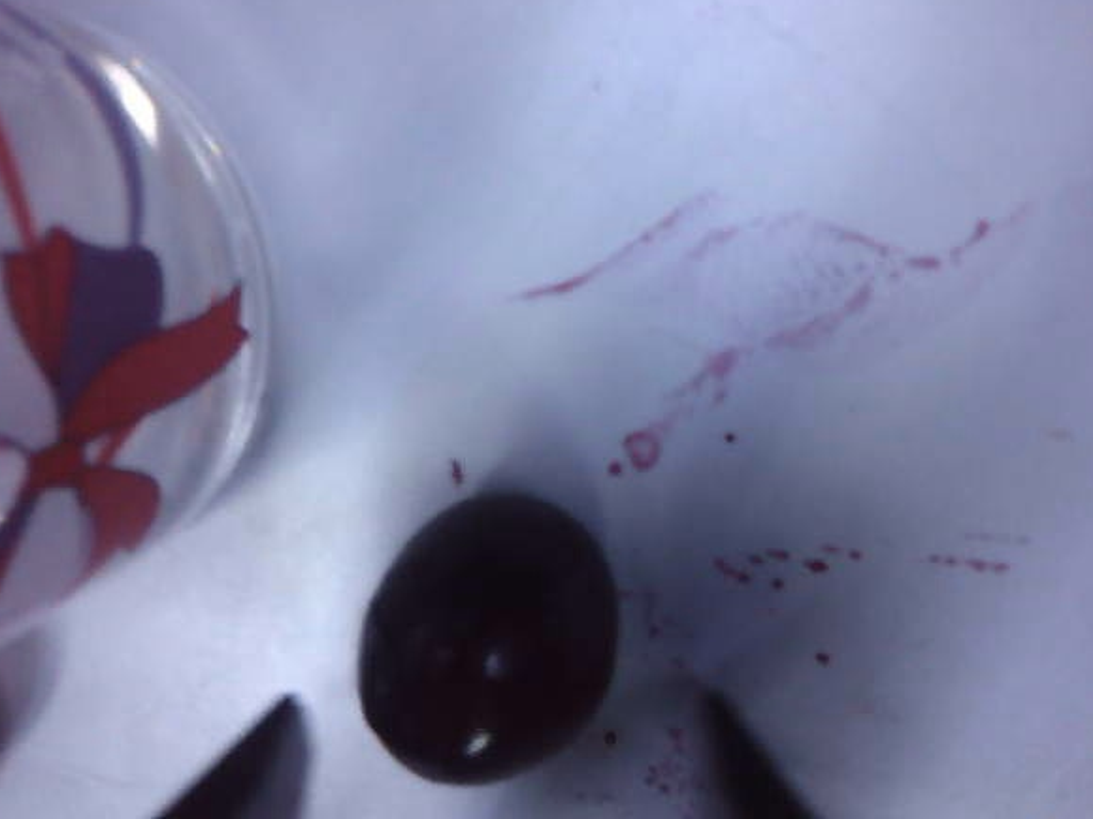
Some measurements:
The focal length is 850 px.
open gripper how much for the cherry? 27 mm.
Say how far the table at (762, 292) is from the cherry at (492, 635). 47 mm.
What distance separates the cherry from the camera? 85 mm.
